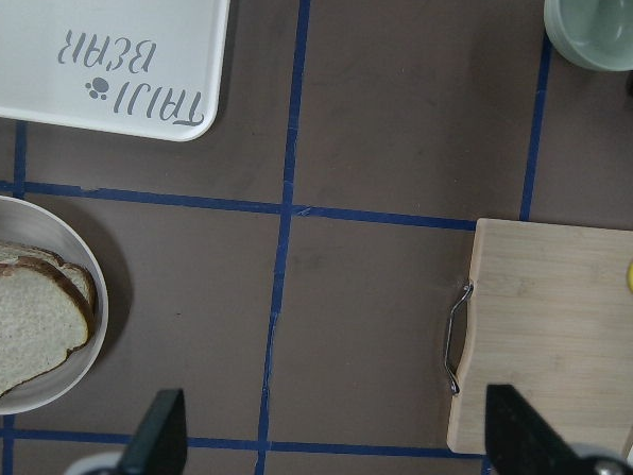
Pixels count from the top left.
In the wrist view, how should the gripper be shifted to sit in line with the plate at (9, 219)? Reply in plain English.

0.274m to the left and 0.032m up, then it's aligned.

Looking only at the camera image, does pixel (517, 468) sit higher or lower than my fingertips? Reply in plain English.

In the camera image, pixel (517, 468) appears lower than the fingertips.

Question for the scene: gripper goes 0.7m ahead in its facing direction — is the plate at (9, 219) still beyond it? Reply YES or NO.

NO.

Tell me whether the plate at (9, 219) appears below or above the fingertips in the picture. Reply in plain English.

In the picture, the plate at (9, 219) is above the fingertips.

